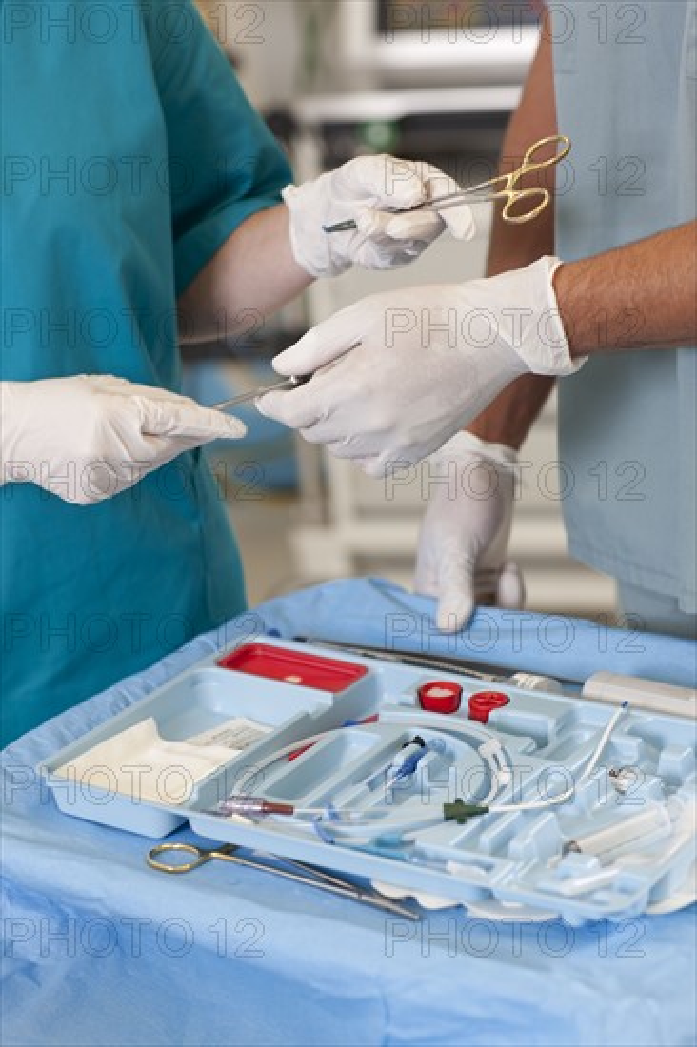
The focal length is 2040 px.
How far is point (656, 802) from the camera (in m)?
1.150
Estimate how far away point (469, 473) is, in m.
1.585
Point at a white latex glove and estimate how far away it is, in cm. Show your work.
Location: (418, 364)
Opposite edges: (273, 417), (555, 307)
Apparent span = sqrt((555 - 273)^2 + (417 - 307)^2) = 303 px
True span: about 20.4 cm
Depth = focal length * true span / apparent span = 2040 * 20.4 / 303 = 137.3 cm
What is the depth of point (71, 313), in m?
1.457
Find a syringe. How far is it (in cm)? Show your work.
Location: (623, 834)
Opposite edges: (562, 853), (669, 819)
Apparent span = sqrt((669 - 562)^2 + (853 - 819)^2) = 112 px
True span: about 6.2 cm
Depth = focal length * true span / apparent span = 2040 * 6.2 / 112 = 112.9 cm
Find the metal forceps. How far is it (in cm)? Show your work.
Location: (286, 872)
Opposite edges: (153, 848), (418, 916)
Apparent span = sqrt((418 - 153)^2 + (916 - 848)^2) = 274 px
True span: about 15.4 cm
Depth = focal length * true span / apparent span = 2040 * 15.4 / 274 = 114.7 cm
